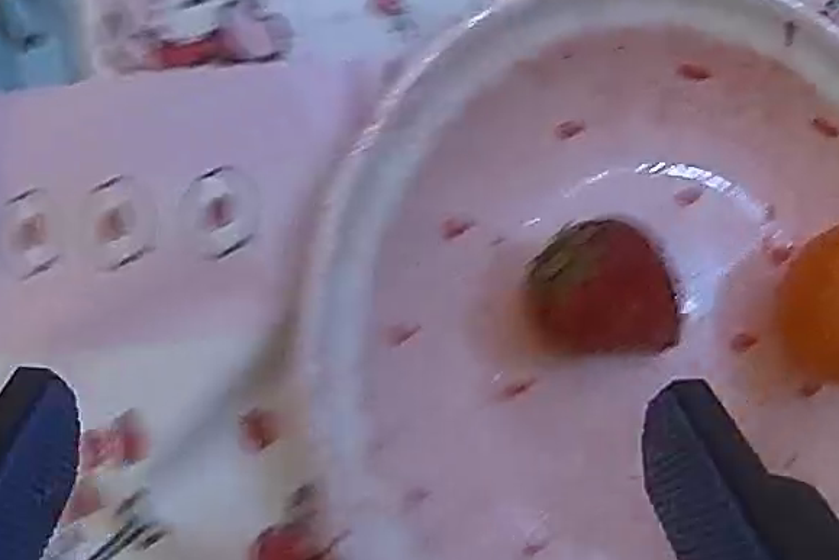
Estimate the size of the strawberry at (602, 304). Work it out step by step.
Physical span ~ 3.1 cm
Opposite edges: (602, 219), (602, 353)
Span in pixels = 353 - 219 = 134 px
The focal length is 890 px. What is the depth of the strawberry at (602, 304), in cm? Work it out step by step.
Depth = focal length * physical span / span in pixels = 890 * 3.1 / 134 = 20.6 cm
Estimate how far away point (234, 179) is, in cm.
19.8
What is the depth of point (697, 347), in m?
0.22
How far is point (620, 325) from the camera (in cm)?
19.6
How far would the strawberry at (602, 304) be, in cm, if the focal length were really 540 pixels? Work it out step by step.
Depth = focal length * physical span / span in pixels = 540 * 3.1 / 134 = 12.5 cm
